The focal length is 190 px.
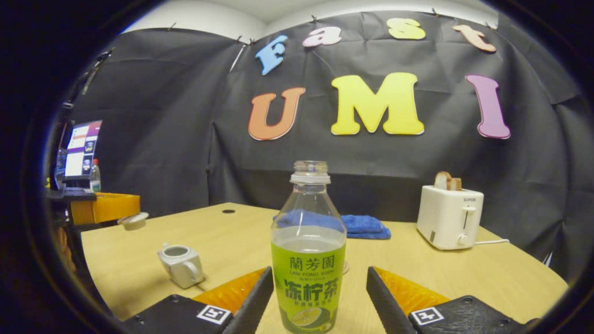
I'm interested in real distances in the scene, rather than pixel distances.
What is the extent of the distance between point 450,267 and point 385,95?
71.4cm

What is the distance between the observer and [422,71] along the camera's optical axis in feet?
1.967

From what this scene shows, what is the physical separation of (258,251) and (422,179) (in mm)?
607

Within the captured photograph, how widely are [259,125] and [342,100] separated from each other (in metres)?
0.425

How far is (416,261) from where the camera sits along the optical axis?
0.963 ft

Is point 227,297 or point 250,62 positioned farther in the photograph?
point 250,62

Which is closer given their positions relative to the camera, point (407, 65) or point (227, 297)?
point (227, 297)

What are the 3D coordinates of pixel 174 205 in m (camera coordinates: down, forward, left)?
(0.205, 0.915, 0.703)

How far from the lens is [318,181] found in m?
0.150

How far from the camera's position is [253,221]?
62.2cm

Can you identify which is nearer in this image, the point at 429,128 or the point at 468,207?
the point at 468,207

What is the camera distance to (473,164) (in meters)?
0.495

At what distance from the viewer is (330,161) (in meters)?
0.772

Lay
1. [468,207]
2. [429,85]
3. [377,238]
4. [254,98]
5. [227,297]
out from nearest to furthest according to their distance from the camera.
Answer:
1. [227,297]
2. [468,207]
3. [377,238]
4. [429,85]
5. [254,98]

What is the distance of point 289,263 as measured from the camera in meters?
0.126

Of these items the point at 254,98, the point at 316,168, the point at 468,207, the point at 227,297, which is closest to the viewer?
the point at 227,297

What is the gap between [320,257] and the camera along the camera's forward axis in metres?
0.122

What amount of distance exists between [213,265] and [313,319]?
0.254 metres

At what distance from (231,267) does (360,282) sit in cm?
23.2

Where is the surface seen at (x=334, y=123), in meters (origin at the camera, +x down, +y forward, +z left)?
(-0.212, 0.780, -0.150)

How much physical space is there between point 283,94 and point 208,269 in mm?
886

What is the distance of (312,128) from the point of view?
82.4 cm

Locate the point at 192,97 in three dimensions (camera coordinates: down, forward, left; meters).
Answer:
(-0.508, 0.978, 0.637)
